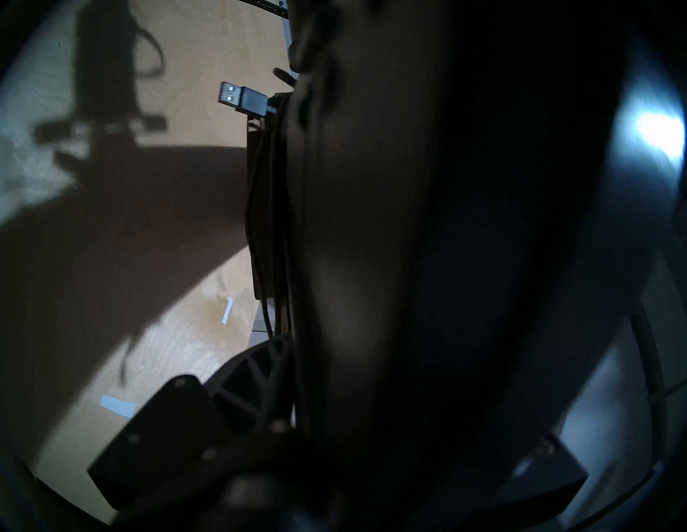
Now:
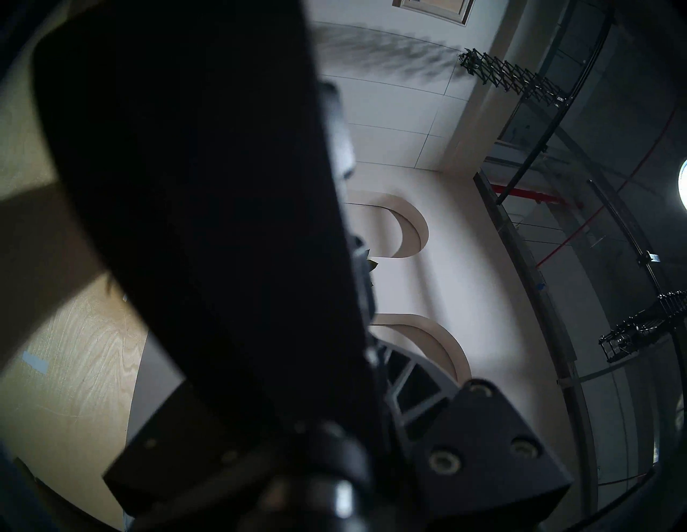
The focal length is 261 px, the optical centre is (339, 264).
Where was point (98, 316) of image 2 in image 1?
[197, 341]
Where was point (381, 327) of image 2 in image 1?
hidden
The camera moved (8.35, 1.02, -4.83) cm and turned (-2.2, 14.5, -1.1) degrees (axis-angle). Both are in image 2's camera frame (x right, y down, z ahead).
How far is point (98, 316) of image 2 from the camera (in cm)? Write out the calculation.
Match in image 1: (197, 341)
Lens distortion: too large to triangulate
Depth ≈ 32.4 cm
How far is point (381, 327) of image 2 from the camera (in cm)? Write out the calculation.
Match in image 1: hidden, so can't triangulate
Depth ≈ 193.5 cm
